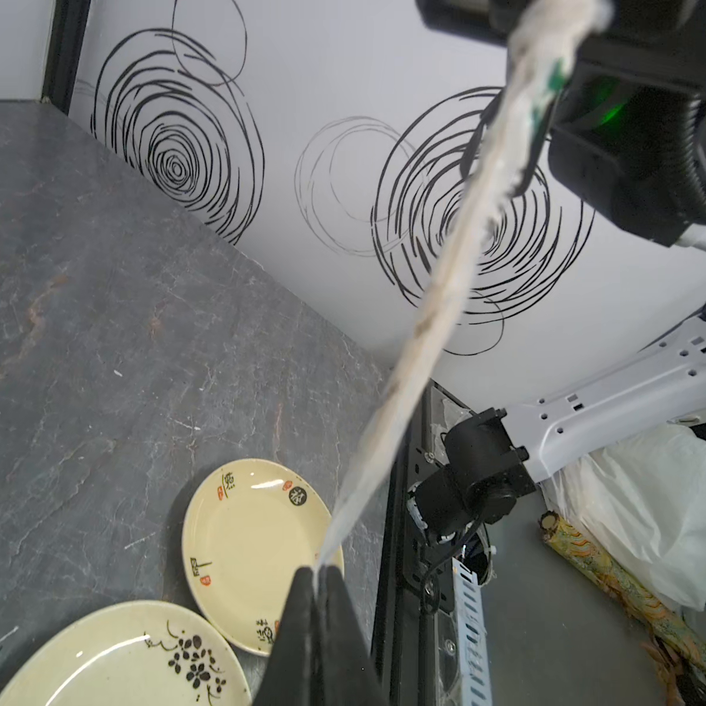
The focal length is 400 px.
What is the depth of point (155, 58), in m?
0.599
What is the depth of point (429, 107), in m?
0.545
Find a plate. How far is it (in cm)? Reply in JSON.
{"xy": [257, 518], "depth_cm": 35.9}
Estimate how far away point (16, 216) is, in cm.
43.0
